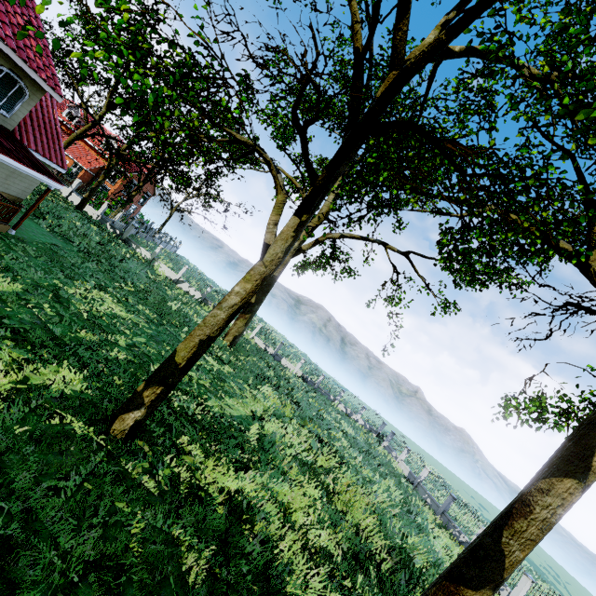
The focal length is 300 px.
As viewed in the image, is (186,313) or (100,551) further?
(186,313)

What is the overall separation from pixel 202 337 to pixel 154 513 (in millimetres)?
4008

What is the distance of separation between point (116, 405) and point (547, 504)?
1074 cm

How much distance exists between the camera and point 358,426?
3372 centimetres

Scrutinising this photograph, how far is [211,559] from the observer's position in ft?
21.3

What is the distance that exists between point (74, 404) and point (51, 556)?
146 inches

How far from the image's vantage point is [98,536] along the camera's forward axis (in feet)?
17.2

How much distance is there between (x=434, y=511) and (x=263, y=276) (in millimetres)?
25346

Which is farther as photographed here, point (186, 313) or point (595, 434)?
point (186, 313)

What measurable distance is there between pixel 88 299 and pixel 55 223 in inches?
366

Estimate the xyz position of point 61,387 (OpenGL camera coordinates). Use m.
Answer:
(-6.10, -2.32, -7.70)

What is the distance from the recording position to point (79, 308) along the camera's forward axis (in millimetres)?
11898

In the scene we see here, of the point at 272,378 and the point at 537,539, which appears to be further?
the point at 272,378

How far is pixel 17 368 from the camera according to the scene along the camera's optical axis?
727 centimetres

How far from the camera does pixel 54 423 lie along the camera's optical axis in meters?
6.67

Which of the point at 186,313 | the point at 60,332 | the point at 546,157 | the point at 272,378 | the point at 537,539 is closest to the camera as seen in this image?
the point at 537,539

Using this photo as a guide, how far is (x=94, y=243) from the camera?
2150 centimetres

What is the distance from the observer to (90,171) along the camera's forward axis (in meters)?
40.5

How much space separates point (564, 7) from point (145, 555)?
15995mm

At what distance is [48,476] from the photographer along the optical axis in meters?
5.60

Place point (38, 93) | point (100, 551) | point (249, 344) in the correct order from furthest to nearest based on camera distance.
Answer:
point (249, 344)
point (38, 93)
point (100, 551)

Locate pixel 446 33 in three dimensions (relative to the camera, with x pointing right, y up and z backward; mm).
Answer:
(2627, 4685, -5270)

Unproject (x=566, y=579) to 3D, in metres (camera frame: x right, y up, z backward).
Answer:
(44.51, -46.67, -49.38)
